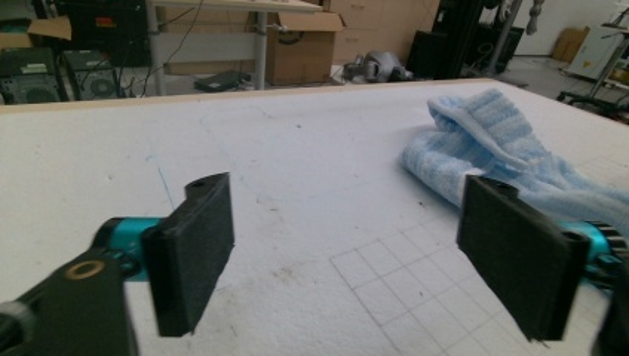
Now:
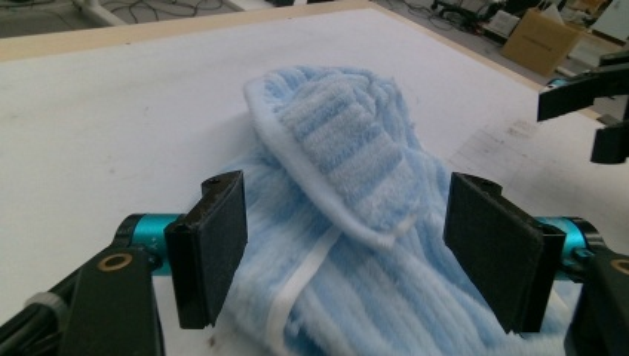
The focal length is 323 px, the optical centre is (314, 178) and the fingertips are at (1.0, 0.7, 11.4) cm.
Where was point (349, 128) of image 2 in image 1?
[500, 107]
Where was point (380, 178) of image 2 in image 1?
[518, 136]
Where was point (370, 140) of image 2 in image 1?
[512, 115]
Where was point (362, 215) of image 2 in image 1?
[508, 151]
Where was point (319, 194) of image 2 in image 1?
[483, 138]
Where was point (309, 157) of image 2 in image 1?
[477, 120]
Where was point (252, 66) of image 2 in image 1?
[415, 106]
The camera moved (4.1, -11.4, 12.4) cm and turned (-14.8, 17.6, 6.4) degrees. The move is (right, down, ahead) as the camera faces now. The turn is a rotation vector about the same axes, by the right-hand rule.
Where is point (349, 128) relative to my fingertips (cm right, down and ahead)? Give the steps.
In image 1: (500, 107)
Lens distortion: small
With the camera's turn undone = (500, 107) rotated by (14.8, -17.6, -6.4) degrees = (383, 11)
Shift in y = 11 − 128 = -117 px
Pixels from centre = 11 − 178 = -167 px
Depth = (focal length × move down − pixels from centre × move ahead) ÷ shift = (323 × (-11.4) − (-167) × 12.4) ÷ (-117) = (-3682.2 − (-2070.8)) ÷ (-117) = -1611.4 ÷ (-117) = 13.8 cm
Right of the camera = (x − centre x) × depth ÷ focal length = (349 − 314) × 13.8 ÷ 323 = 1.5 cm
Down from the camera = (y − centre y) × depth ÷ focal length = (128 − 178) × 13.8 ÷ 323 = -2.1 cm
Offset = (right, down, depth) − fingertips = (1.5, -2.1, 13.8) − (1.0, 0.7, 11.4) = (0.5, -2.8, 2.4) cm
Would the fingertips close on that exact spot? no
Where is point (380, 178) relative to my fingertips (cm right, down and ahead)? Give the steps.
In image 1: (518, 136)
Lens distortion: small
With the camera's turn undone = (518, 136) rotated by (14.8, -17.6, -6.4) degrees = (398, 41)
Shift in y = 41 − 178 = -137 px
Pixels from centre = 41 − 178 = -137 px
Depth = (focal length × move down − pixels from centre × move ahead) ÷ shift = (323 × (-11.4) − (-137) × 12.4) ÷ (-137) = (-3682.2 − (-1698.8)) ÷ (-137) = -1983.4 ÷ (-137) = 14.5 cm
Right of the camera = (x − centre x) × depth ÷ focal length = (380 − 314) × 14.5 ÷ 323 = 3.0 cm
Down from the camera = (y − centre y) × depth ÷ focal length = (178 − 178) × 14.5 ÷ 323 = 0.0 cm
Offset = (right, down, depth) − fingertips = (3.0, 0.0, 14.5) − (1.0, 0.7, 11.4) = (2.0, -0.7, 3.1) cm
Would the fingertips close on that exact spot? no
